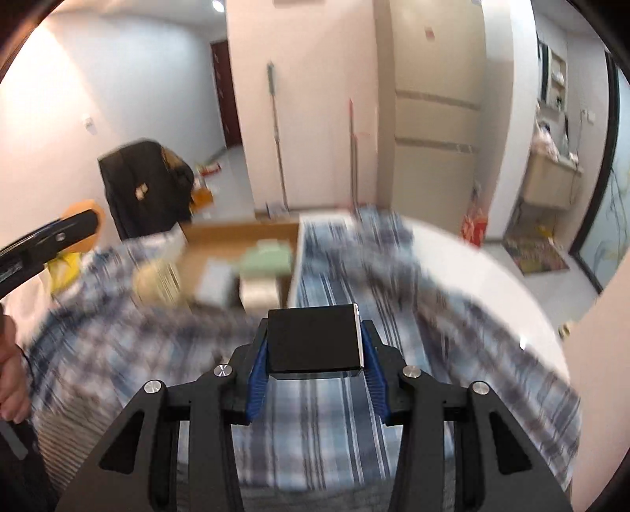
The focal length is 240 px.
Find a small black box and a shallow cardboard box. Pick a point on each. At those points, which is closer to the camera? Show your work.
Small black box: pixel (309, 342), depth: about 9.7 cm
Shallow cardboard box: pixel (226, 242), depth: about 41.1 cm
Depths: 9.7 < 41.1
Closer to the camera: small black box
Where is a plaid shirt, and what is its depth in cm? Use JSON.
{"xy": [318, 434], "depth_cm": 18.7}
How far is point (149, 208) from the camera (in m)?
1.224
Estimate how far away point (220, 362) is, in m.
0.237
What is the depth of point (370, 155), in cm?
152.1
